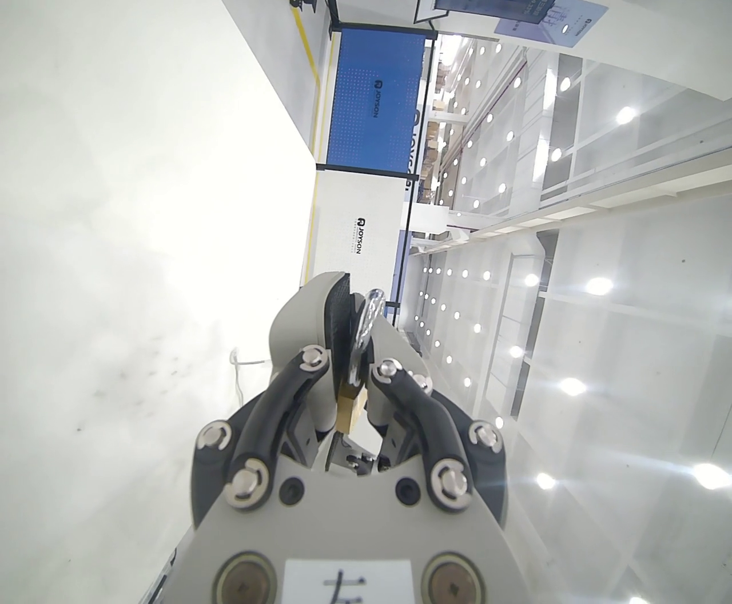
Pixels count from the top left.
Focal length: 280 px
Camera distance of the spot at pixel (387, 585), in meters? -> 0.05 m.
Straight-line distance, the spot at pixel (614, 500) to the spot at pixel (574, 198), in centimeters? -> 394 cm.
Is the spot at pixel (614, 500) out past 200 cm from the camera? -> Yes.
